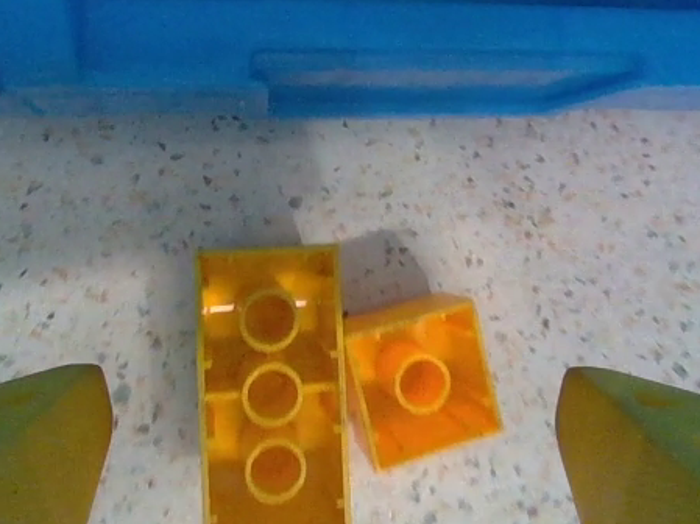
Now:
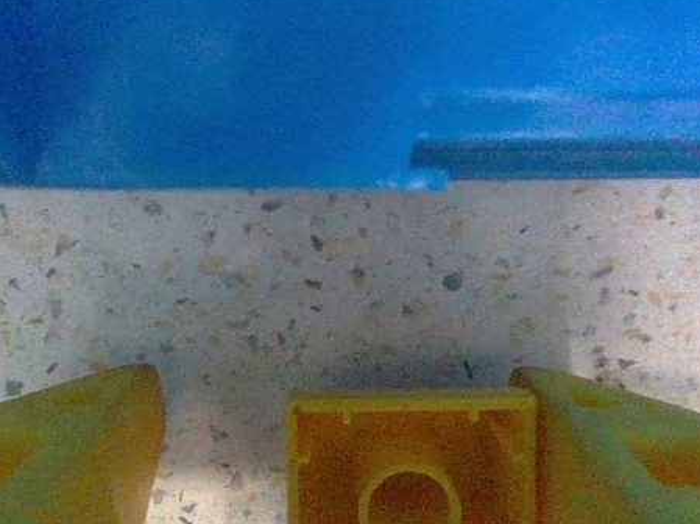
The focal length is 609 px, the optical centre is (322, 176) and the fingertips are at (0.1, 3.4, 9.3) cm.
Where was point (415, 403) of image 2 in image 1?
[271, 249]
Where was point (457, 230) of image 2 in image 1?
[297, 169]
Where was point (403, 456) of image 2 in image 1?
[265, 285]
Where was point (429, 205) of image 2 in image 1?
[279, 154]
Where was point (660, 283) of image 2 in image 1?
[420, 199]
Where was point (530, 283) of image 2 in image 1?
[343, 202]
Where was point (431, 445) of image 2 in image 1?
[280, 279]
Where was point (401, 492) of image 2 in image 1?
[264, 308]
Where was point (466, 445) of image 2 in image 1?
[300, 278]
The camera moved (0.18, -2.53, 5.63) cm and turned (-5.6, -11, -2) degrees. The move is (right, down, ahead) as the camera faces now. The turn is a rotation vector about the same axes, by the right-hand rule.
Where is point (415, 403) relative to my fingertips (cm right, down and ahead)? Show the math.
Match in image 1: (271, 249)
Lens distortion: small
Corrected for the turn = (271, 249) rotated by (5.6, 11, 2) degrees = (387, 189)
Parallax in y = 189 - 403 = -214 px
Pixels from centre = 189 - 176 = 13 px
Depth = (focal length * move down - pixels from centre * move ahead) / parallax = (609 * (-2.53) - 13 * 5.63) / (-214) = (-1540.77 - 73.19) / (-214) = -1613.96 / (-214) = 7.5 cm
Right of the camera = (x - centre x) * depth / focal length = (415 - 322) * 7.5 / 609 = 1.1 cm
Down from the camera = (y - centre y) * depth / focal length = (403 - 176) * 7.5 / 609 = 2.8 cm
From the fingertips = (right, down, depth) - fingertips = (1.1, 2.8, 7.5) - (0.1, 3.4, 9.3) = (1.0, -0.6, -1.8) cm
Between the fingers? maybe
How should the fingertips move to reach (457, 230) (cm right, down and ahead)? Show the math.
Match in image 1: (297, 169)
Lens distortion: small
Corrected for the turn = (297, 169) rotated by (5.6, 11, 2) degrees = (416, 110)
Parallax in y = 110 - 230 = -120 px
Pixels from centre = 110 - 176 = -66 px
Depth = (focal length * move down - pixels from centre * move ahead) / parallax = (609 * (-2.53) - (-66) * 5.63) / (-120) = (-1540.77 - (-371.58)) / (-120) = -1169.19 / (-120) = 9.7 cm
Right of the camera = (x - centre x) * depth / focal length = (457 - 322) * 9.7 / 609 = 2.2 cm
Down from the camera = (y - centre y) * depth / focal length = (230 - 176) * 9.7 / 609 = 0.9 cm
From the fingertips = (right, down, depth) - fingertips = (2.2, 0.9, 9.7) - (0.1, 3.4, 9.3) = (2.1, -2.5, 0.4) cm
Between the fingers? no
